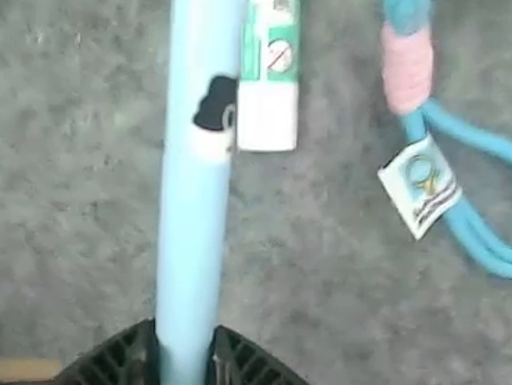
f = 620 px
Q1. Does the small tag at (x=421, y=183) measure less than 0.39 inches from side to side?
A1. No

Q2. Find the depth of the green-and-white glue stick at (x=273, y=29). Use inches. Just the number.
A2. 7.9

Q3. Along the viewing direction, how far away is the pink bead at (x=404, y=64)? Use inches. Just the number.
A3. 8.1

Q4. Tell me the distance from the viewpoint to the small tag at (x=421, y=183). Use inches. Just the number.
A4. 8.9

